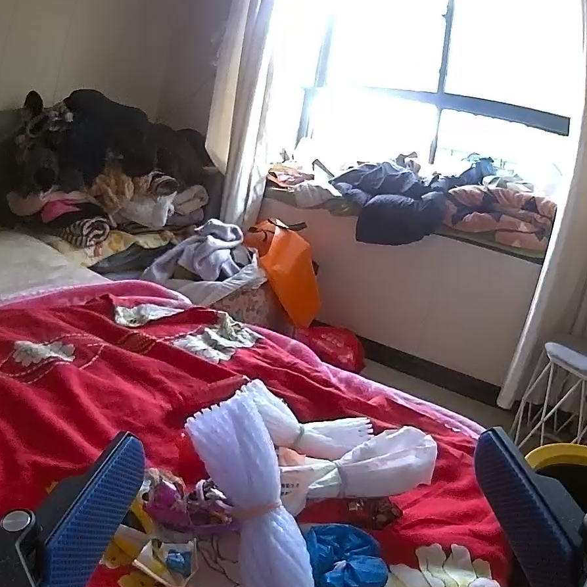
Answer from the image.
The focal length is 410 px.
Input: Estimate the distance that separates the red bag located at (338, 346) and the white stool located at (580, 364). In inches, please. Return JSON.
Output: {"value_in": 38.8}
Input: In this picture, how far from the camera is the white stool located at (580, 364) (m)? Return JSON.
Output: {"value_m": 1.037}
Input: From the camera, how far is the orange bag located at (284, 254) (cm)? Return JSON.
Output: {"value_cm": 166.8}
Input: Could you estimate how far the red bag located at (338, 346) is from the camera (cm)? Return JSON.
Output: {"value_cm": 172.9}
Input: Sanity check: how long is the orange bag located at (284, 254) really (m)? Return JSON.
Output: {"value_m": 0.488}
